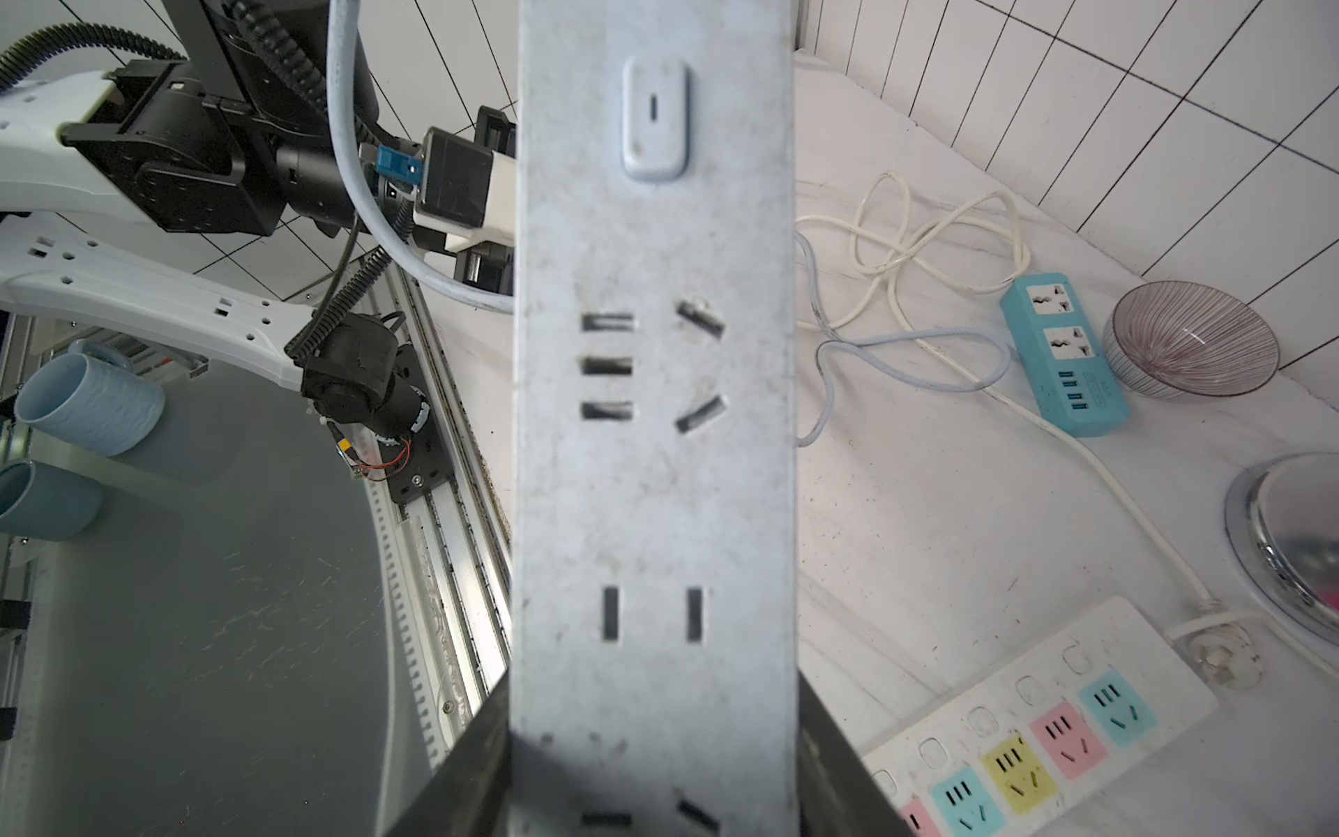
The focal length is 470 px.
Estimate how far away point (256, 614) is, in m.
0.486
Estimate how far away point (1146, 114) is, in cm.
43.9
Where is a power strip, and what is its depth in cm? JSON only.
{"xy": [653, 449], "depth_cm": 7.2}
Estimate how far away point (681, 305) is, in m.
0.072
